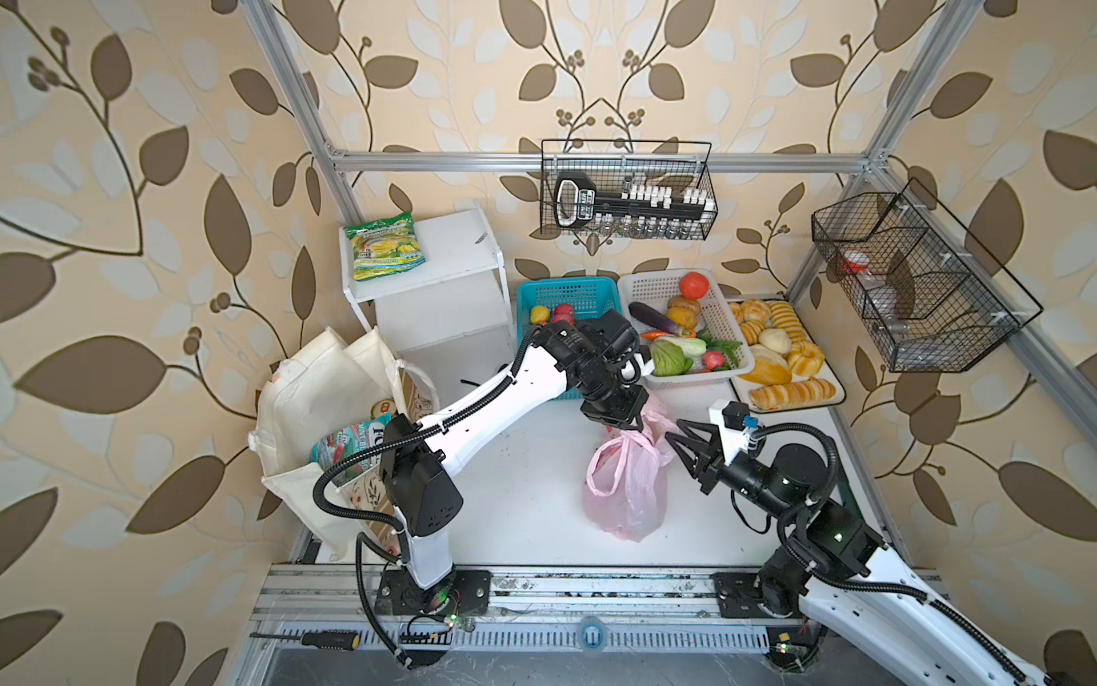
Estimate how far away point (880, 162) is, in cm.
90.2
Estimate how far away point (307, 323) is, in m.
0.881
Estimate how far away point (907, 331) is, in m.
0.738
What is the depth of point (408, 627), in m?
0.727
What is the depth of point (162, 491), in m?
0.571
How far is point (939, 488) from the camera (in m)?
0.777
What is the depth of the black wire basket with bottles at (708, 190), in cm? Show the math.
Real size ≈ 20.4 cm
Edge pixels: (706, 239), (710, 141)
Size in pixels = √((710 - 706)² + (239 - 141)²) = 98 px
Focal length ≈ 420 px
Depth = focal length · real size / size in pixels = 420 · 20.4 / 98 = 87.4 cm
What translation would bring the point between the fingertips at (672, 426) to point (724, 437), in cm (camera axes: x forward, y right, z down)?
-9.7, 4.9, -0.5
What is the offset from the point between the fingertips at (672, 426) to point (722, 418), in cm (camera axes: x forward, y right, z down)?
-10.3, 4.4, -3.3
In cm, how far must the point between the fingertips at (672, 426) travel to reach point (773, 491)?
17.9
